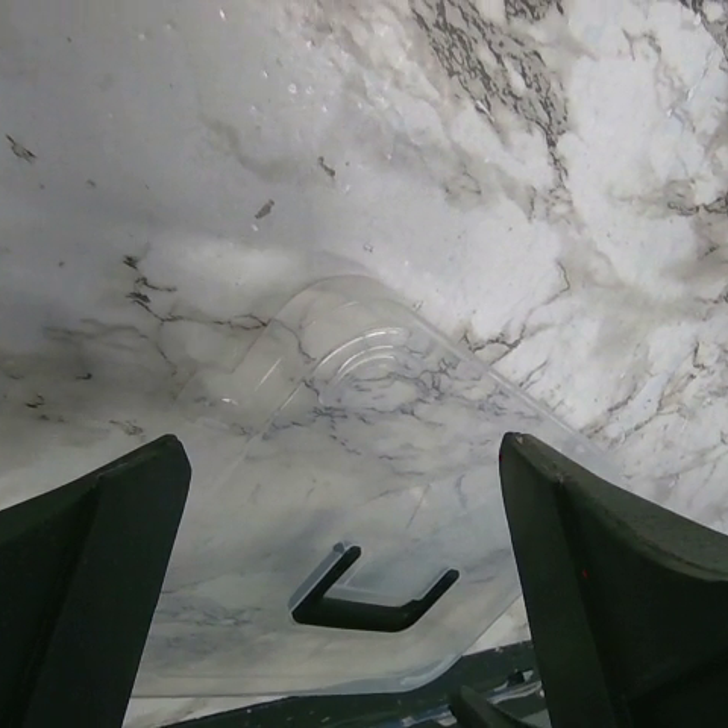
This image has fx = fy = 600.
Q1. Give me the position of the lid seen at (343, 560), taking the gripper's closed fingertip point as the reference, in mm along the camera axes (x right, y up, z backward).
A1. [-5, -65, -113]

Q2. Relative to the camera, where is the marble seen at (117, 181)? Axes are x right, y up, z backward; units are mm.
A2. [-57, 43, -134]

